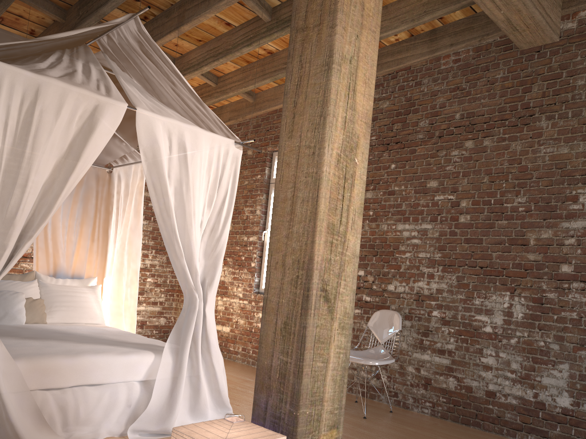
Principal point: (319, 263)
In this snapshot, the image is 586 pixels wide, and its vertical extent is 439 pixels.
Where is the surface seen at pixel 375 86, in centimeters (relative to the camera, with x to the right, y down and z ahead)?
(59, -184, 525)

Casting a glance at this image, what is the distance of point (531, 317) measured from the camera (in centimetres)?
397

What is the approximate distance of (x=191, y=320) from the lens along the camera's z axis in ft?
11.8

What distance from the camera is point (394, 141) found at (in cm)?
503

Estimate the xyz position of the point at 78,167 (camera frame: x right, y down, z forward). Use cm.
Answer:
(-139, -55, 293)

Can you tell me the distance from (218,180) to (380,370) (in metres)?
2.18

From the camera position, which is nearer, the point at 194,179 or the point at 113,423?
the point at 113,423

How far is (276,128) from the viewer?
6260 millimetres

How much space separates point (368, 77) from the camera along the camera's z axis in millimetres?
2200

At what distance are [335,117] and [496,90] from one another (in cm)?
287

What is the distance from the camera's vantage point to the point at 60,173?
2.93m

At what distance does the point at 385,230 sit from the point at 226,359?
9.33ft

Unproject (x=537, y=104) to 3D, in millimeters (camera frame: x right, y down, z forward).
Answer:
(1774, -1284, 4092)

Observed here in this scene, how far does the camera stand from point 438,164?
15.3 feet

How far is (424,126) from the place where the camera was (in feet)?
15.8

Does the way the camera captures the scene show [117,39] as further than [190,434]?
Yes

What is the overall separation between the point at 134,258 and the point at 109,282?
582 mm

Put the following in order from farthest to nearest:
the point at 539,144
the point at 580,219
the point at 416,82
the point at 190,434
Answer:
the point at 416,82, the point at 539,144, the point at 580,219, the point at 190,434

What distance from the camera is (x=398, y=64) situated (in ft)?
16.4

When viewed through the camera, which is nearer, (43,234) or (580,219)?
(580,219)

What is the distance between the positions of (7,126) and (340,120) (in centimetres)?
187

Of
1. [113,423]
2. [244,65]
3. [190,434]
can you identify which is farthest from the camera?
[244,65]

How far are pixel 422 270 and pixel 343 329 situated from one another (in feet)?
8.78
